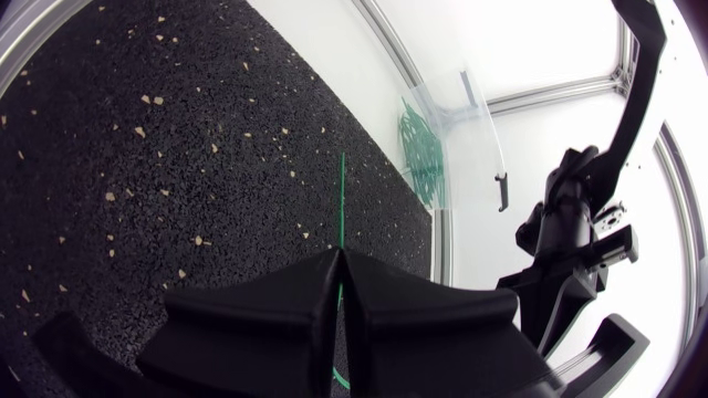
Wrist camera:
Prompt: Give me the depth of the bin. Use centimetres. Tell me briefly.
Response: That's 40.5 cm.

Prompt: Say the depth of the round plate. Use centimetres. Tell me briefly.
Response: I can't find the round plate in this picture.

